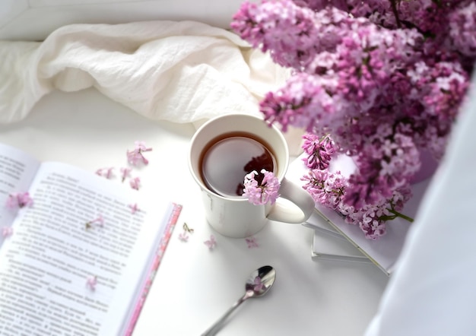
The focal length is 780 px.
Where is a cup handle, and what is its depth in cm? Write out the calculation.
Position in the image: (294, 209)
Edges: (278, 221), (304, 190)
Span in pixels = √((304 - 278)² + (221 - 190)²) = 40 px
True span ≈ 3.4 cm
Distance = focal length · true span / span in pixels = 780 · 3.4 / 40 = 66.3 cm
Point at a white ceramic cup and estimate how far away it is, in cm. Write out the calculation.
Position in the image: (239, 207)
Edges: (213, 118), (269, 219)
Span in pixels = √((269 - 213)² + (219 - 118)²) = 115 px
True span ≈ 10.2 cm
Distance = focal length · true span / span in pixels = 780 · 10.2 / 115 = 69.2 cm
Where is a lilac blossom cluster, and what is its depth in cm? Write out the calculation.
Position in the image: (261, 188)
Edges: (244, 184), (278, 191)
Span in pixels = √((278 - 244)² + (191 - 184)²) = 35 px
True span ≈ 2.8 cm
Distance = focal length · true span / span in pixels = 780 · 2.8 / 35 = 62.4 cm
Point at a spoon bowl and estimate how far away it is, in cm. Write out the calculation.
Position in the image: (261, 280)
Edges: (247, 291), (273, 268)
Span in pixels = √((273 - 247)² + (291 - 268)²) = 35 px
True span ≈ 3.2 cm
Distance = focal length · true span / span in pixels = 780 · 3.2 / 35 = 71.3 cm
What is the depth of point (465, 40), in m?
0.511
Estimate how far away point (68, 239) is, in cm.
73.6
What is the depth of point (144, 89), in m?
0.767
